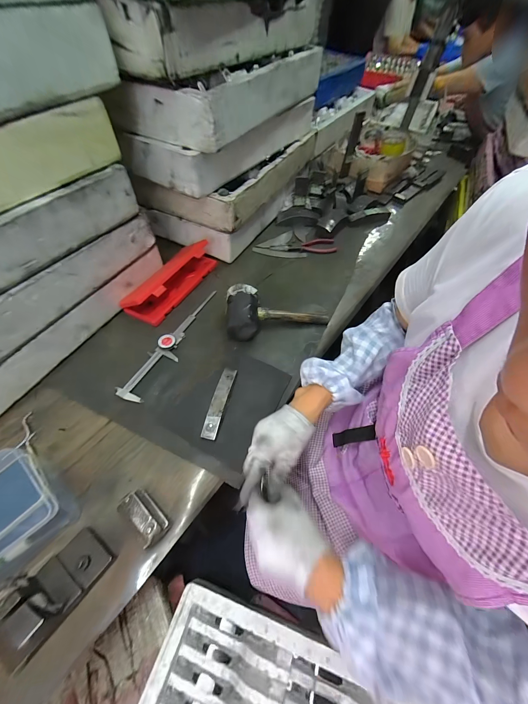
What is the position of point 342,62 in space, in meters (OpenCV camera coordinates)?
(0.340, -1.261, 1.169)

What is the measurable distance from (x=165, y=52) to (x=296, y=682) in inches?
39.80

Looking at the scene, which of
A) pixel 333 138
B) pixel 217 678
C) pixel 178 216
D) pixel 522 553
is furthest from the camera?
pixel 333 138

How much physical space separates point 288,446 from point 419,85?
5.845 ft

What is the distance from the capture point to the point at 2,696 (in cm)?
30.2

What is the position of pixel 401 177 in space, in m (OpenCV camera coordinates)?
(0.559, -0.708, 1.092)

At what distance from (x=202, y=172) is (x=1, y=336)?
490 mm

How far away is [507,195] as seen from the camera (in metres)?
0.207

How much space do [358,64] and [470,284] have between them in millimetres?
1605

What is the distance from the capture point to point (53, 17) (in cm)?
34.5

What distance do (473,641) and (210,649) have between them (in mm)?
410

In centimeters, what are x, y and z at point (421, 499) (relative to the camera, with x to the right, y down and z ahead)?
(15.4, 14.5, 26.4)

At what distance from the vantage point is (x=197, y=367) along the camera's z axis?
561 millimetres

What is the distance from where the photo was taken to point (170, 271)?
62.9cm

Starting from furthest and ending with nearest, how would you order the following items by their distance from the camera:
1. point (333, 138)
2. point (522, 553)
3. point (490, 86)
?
point (490, 86) > point (333, 138) > point (522, 553)

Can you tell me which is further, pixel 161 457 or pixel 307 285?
pixel 307 285

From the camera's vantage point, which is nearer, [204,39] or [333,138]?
[204,39]

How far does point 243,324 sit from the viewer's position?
0.553 metres

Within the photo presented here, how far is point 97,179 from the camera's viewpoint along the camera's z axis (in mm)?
453

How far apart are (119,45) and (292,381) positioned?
24.73 inches

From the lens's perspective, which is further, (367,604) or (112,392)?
(112,392)

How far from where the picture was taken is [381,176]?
102.2 cm

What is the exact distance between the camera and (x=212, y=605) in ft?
1.512
